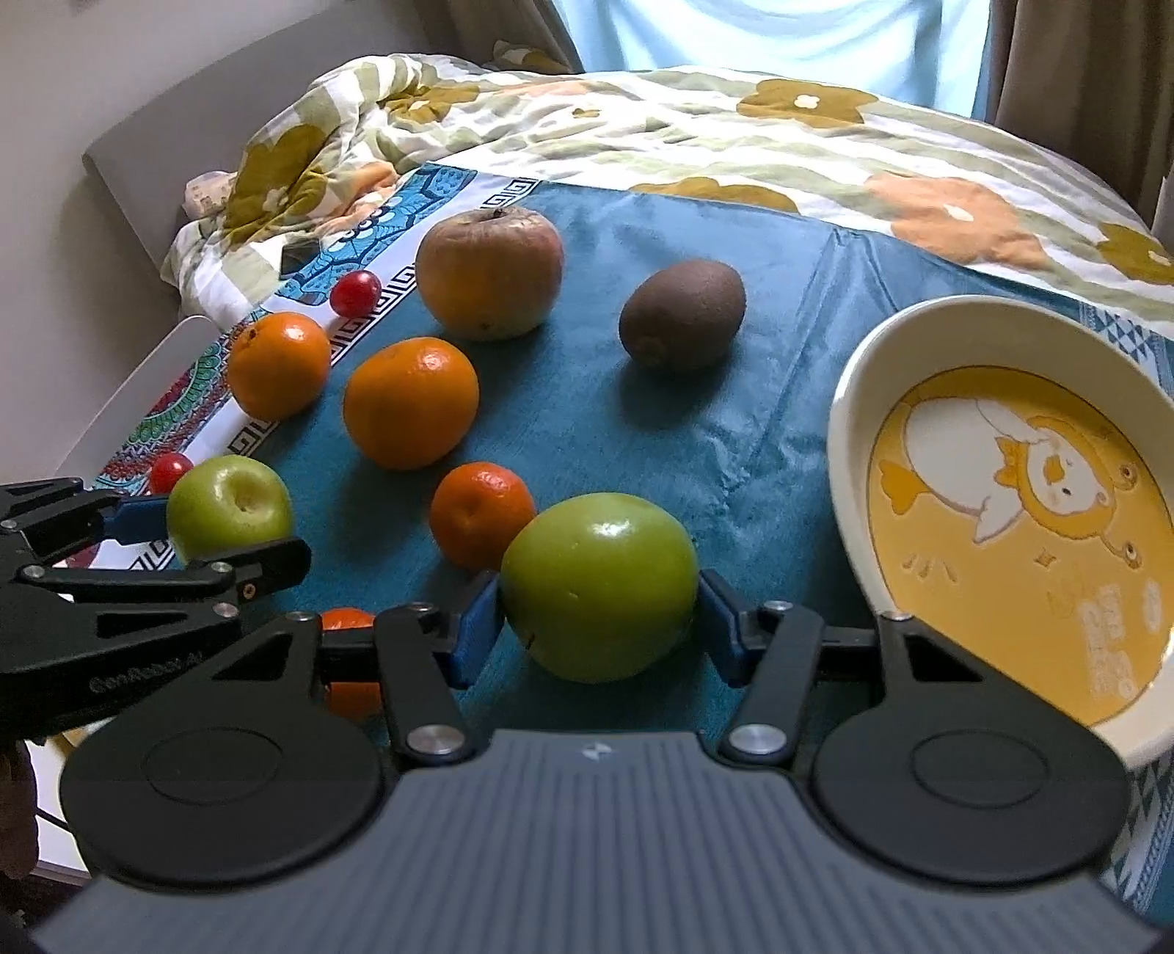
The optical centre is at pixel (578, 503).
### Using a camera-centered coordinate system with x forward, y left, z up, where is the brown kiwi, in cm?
(21.3, -3.5, 5.3)

